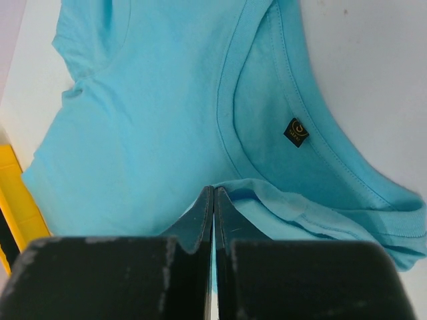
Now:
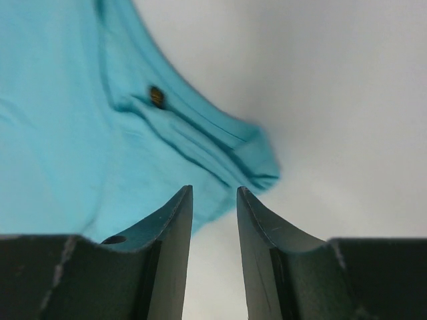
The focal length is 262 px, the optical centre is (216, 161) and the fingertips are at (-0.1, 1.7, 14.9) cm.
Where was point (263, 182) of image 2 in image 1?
[406, 259]
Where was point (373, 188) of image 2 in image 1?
out of view
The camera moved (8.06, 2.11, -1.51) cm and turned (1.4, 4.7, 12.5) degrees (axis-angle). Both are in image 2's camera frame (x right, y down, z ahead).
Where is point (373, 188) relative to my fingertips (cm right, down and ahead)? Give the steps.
Same point in image 1: out of view, so can't triangulate
Depth by eye ≈ 16.8 cm
Right of the camera = (x − centre x) × depth ÷ focal length = (373 − 216) × 16.8 ÷ 262 = 10.1 cm
Down from the camera = (y − centre y) × depth ÷ focal length = (188 − 161) × 16.8 ÷ 262 = 1.7 cm
Offset = (right, down, depth) − fingertips = (10.1, 1.7, 16.8) − (-0.1, 1.7, 14.9) = (10.2, 0.0, 1.9) cm
Is that point where the fingertips would close? no
